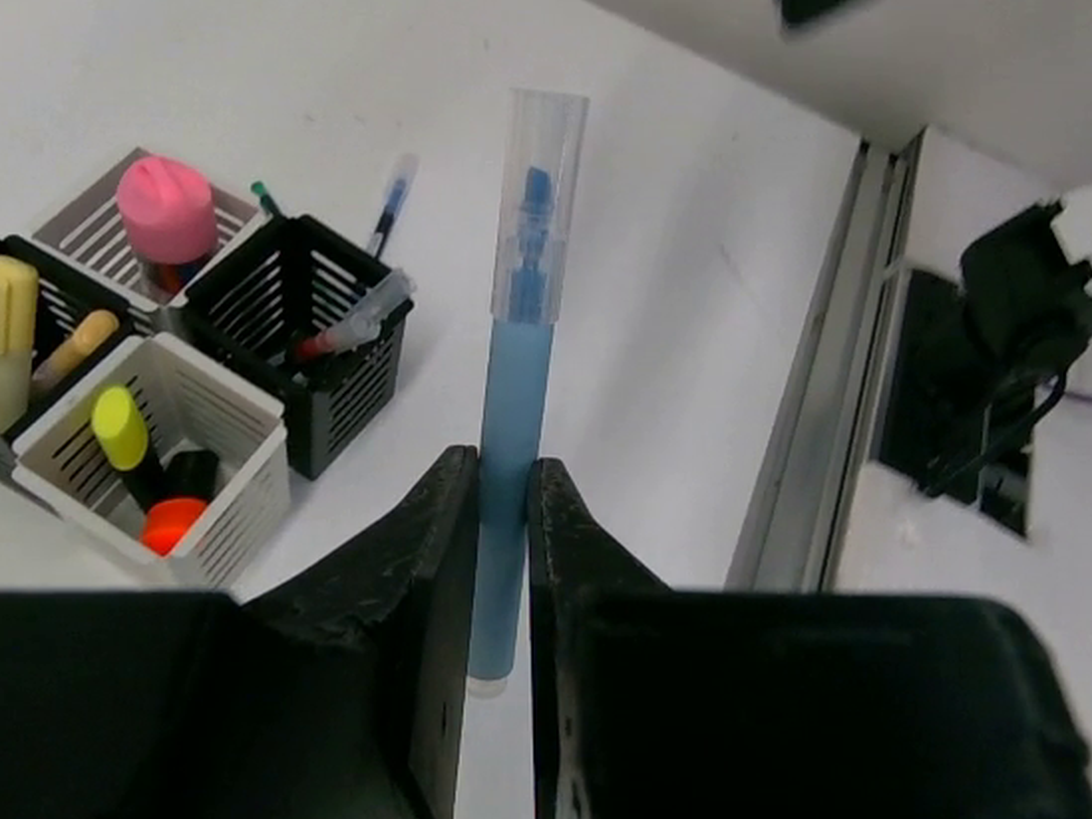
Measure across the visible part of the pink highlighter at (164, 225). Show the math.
Physical span ≈ 4.1 cm
Opposite edges: (128, 238), (213, 210)
Span in pixels = sqrt((213 - 128)^2 + (238 - 210)^2) = 89 px
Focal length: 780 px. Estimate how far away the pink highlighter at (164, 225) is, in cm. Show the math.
Distance from the camera = focal length * physical span / span in pixels = 780 * 4.1 / 89 = 35.9 cm
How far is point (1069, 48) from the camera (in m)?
0.641
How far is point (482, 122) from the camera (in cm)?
61.6
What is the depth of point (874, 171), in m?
0.718
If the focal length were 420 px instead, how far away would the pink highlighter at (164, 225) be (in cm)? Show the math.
Distance from the camera = focal length * physical span / span in pixels = 420 * 4.1 / 89 = 19.3 cm
